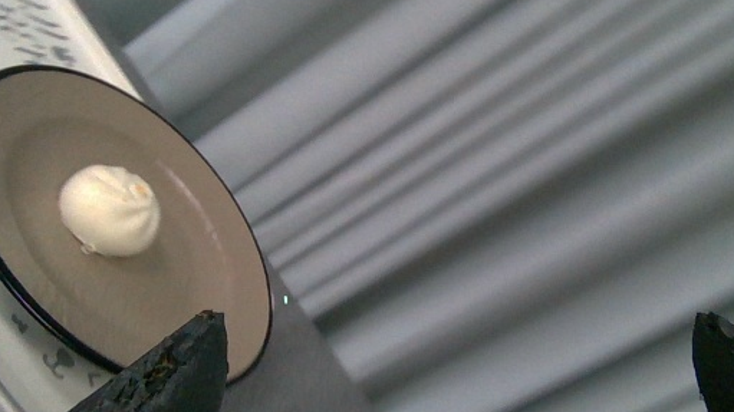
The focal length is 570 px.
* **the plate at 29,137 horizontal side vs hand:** left
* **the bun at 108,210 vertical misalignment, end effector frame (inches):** 3.7 down
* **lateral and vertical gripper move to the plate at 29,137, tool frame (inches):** 8.5 to the left and 2.3 down
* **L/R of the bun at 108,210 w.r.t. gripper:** left
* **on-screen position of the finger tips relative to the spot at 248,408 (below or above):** above
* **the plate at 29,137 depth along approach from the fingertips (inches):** 8.5
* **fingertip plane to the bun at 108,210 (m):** 0.196
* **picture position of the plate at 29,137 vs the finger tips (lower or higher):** higher
